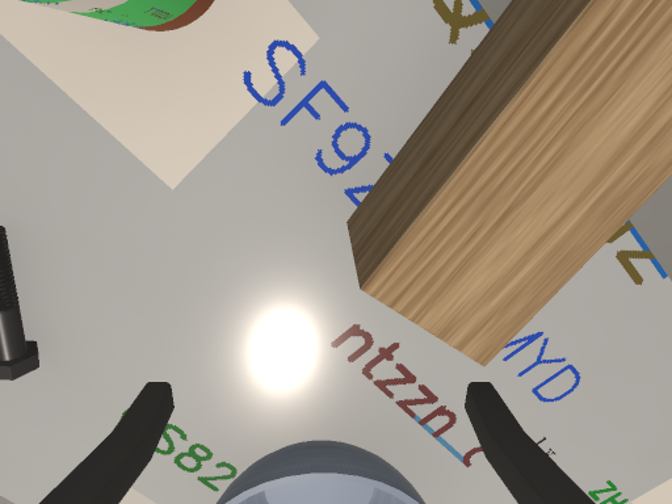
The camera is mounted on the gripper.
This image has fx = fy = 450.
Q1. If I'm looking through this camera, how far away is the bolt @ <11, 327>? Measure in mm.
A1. The distance between the lens and the bolt @ <11, 327> is 152 mm.

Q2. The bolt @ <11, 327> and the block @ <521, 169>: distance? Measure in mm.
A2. The distance from the bolt @ <11, 327> to the block @ <521, 169> is 167 mm.

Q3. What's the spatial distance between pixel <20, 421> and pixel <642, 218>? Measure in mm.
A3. Taking depth into account, pixel <20, 421> and pixel <642, 218> are 251 mm apart.

